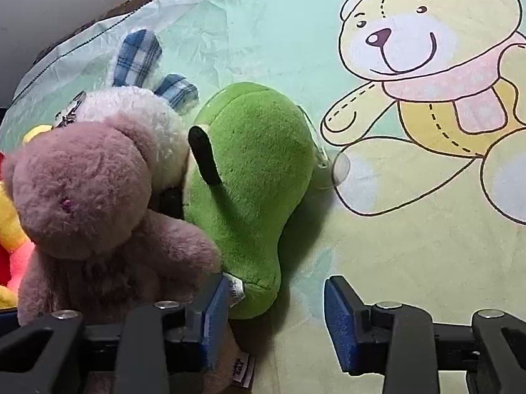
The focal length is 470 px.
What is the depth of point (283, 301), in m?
0.26
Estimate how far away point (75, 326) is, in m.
0.08
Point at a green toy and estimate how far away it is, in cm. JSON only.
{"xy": [248, 188], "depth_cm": 23.7}
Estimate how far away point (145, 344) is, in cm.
7.9
